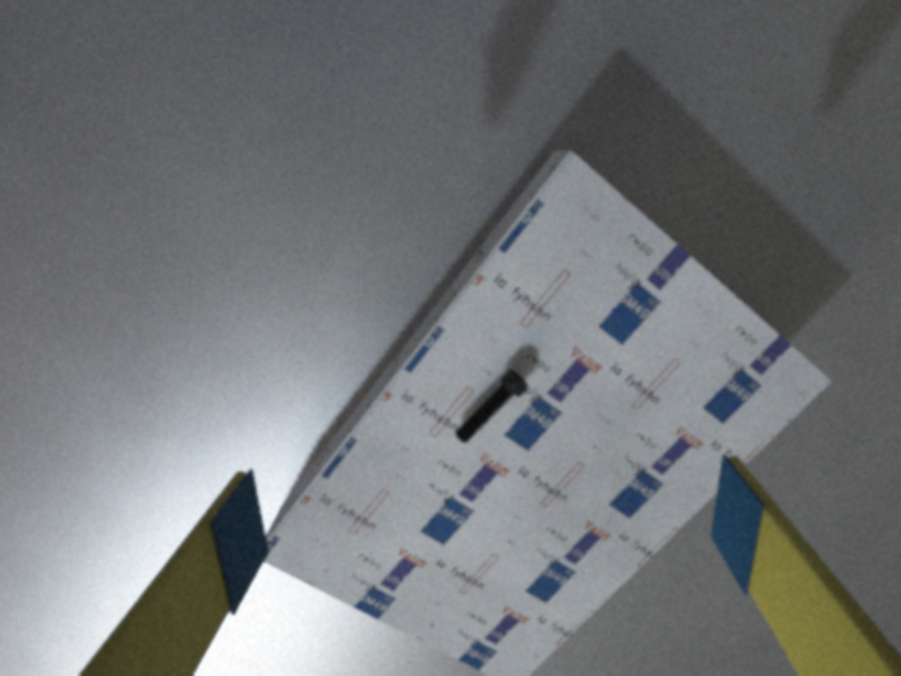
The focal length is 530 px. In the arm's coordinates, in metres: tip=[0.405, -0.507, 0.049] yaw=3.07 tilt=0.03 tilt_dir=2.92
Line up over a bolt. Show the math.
Bolt: pixel (492, 404)
Going straight down, the gripper lands at: (486, 390)
Gap right in the picture ≈ 0.002 m
Gap up in the picture ≈ -0.002 m
Picture right, in the arm's axes = (cos(yaw), sin(yaw)) = (cos(3.07), sin(3.07)) = (-0.997, 0.072)
Picture up, in the arm's axes = (-sin(yaw), cos(yaw)) = (-0.072, -0.997)
Move = gap right × picture right + gap up × picture up = 0.002 × (-0.997, 0.072) + (-0.002) × (-0.072, -0.997) = (-0.002, 0.002) m
Target = tip + move = (0.405, -0.507) + (-0.002, 0.002) = (0.403, -0.505) m
Distance to move = √((-0.002)² + 0.002²) = 0.003 m
Lined up already (within 0.02 m)? 0.003 < 0.02, so yes
